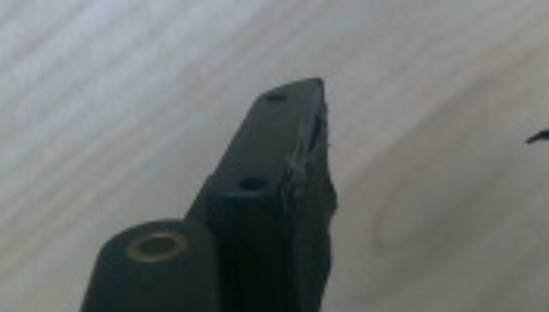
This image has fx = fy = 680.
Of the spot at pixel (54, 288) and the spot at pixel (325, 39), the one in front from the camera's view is the spot at pixel (325, 39).
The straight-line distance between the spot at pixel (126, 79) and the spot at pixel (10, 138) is three centimetres.
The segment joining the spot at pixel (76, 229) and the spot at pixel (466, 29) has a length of ten centimetres.
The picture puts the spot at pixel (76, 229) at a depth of seventeen centimetres.
